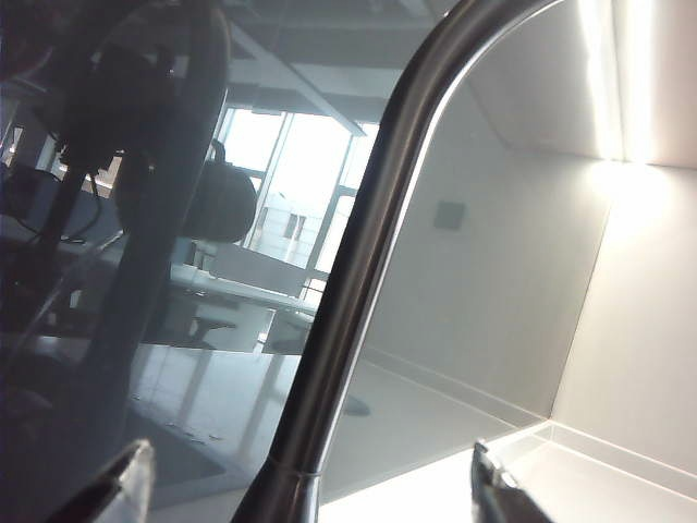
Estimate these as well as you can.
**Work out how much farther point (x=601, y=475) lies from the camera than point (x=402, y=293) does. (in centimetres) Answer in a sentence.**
Point (x=601, y=475) is 52.6cm farther back.

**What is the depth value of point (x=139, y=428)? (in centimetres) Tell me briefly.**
Maybe 24.7cm.

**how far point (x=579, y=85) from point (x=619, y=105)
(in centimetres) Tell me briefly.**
Best guess: 24.9cm.

